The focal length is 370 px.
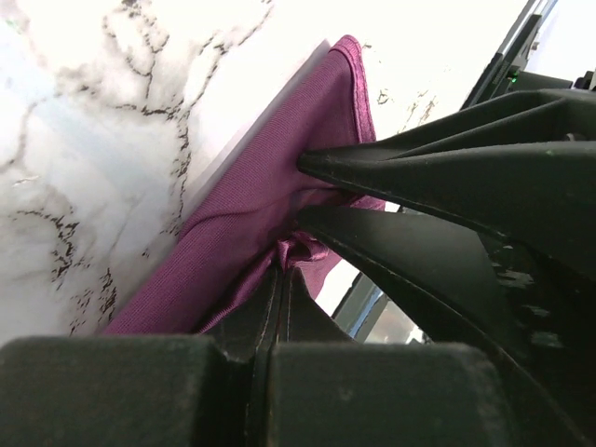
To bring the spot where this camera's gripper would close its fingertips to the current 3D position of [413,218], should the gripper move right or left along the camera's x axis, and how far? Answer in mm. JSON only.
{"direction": "right", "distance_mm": 48}

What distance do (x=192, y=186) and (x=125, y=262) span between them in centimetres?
2.7

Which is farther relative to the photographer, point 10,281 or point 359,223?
point 359,223

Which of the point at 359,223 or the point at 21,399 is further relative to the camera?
the point at 359,223

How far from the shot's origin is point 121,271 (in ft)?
0.31

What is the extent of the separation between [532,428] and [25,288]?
0.349 ft

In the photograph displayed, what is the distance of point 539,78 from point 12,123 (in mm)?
437

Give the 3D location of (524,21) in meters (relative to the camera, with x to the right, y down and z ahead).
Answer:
(0.236, -0.216, 0.379)

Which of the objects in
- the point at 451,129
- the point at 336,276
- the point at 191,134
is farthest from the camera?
the point at 336,276

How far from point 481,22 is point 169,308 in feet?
0.93

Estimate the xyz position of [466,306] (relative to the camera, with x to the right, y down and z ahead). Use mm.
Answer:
(40, 19, 87)

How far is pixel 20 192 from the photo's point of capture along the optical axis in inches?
2.70

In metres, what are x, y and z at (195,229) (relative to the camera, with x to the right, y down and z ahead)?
(-0.031, 0.000, 0.108)

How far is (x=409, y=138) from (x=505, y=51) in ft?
1.09

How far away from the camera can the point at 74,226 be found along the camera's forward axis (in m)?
0.08

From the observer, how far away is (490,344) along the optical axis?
7.9 centimetres

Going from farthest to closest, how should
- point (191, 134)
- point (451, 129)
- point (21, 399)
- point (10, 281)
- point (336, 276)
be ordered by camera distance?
point (336, 276), point (451, 129), point (191, 134), point (10, 281), point (21, 399)

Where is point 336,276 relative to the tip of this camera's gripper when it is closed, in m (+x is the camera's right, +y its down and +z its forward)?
(0.030, 0.012, 0.087)

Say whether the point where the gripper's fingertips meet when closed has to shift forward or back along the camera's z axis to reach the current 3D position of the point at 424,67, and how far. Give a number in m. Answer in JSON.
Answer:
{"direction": "forward", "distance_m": 0.056}

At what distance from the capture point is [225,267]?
12.5 centimetres

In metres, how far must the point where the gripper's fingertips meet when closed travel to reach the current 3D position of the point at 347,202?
0.04

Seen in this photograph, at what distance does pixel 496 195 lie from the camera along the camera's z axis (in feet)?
0.23

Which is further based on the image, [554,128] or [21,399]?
[554,128]

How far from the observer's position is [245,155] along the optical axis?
4.42 inches

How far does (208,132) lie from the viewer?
9.9 centimetres

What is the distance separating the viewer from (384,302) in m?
0.38

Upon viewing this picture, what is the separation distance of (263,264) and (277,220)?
0.02 metres
